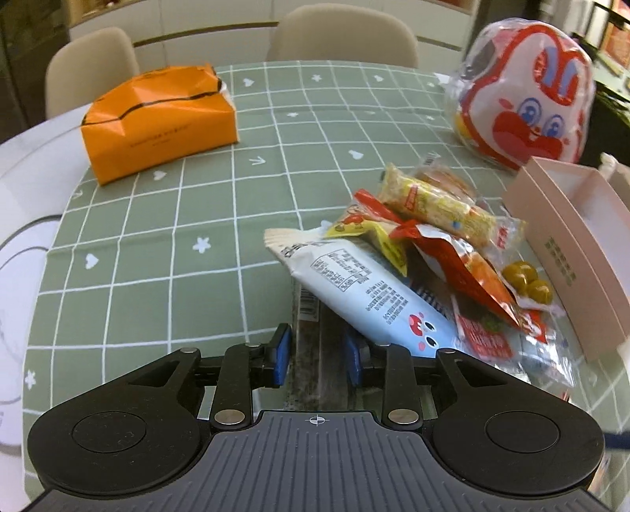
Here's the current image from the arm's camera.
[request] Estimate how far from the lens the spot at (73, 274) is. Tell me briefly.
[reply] The camera is 17.1 cm from the spot at (73, 274).
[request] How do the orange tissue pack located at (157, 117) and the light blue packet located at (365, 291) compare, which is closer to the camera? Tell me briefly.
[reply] The nearer one is the light blue packet.
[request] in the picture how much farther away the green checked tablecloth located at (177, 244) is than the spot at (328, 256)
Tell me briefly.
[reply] The green checked tablecloth located at (177, 244) sits 6.4 cm further back.
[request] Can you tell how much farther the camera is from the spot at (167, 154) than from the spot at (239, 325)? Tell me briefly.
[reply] The gap is 7.1 cm.
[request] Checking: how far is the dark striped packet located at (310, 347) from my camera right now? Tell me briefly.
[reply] 14.1 cm.
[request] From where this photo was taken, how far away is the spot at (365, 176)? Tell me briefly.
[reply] Depth: 26.5 cm.
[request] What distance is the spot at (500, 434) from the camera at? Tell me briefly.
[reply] Its depth is about 4.8 cm.
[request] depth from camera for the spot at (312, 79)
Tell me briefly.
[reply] 37.1 cm.
